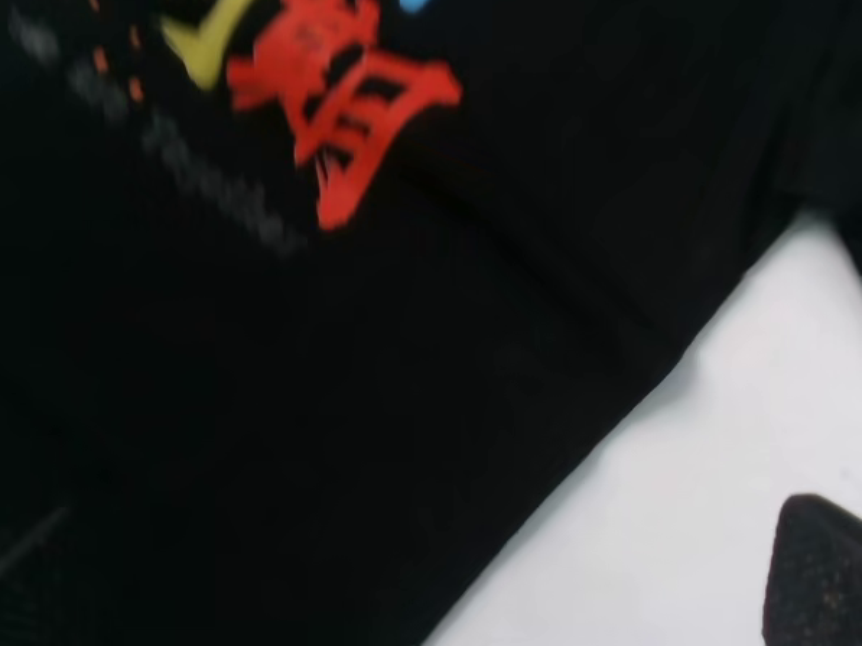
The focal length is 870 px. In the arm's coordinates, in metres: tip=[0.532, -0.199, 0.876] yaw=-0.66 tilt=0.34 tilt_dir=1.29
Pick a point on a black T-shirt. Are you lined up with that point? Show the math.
Black T-shirt: pixel (328, 242)
Spot straight below the gripper: (475, 360)
Offset right in the picture ≈ -0.050 m
Offset up in the picture ≈ 0.038 m
Picture right, in the arm's axes = (cos(yaw), sin(yaw)) = (cos(-0.66), sin(-0.66)) = (0.790, -0.613)
Picture up, in the arm's axes = (-sin(yaw), cos(yaw)) = (0.613, 0.790)
Move = offset right × picture right + offset up × picture up = -0.050 × (0.790, -0.613) + 0.038 × (0.613, 0.790) = (-0.016, 0.061) m
Target = tip + move = (0.532, -0.199) + (-0.016, 0.061) = (0.516, -0.138) m
Distance to move = √((-0.016)² + 0.061²) = 0.063 m
Lined up (within 0.02 m)? 0.063 ≥ 0.02, so no
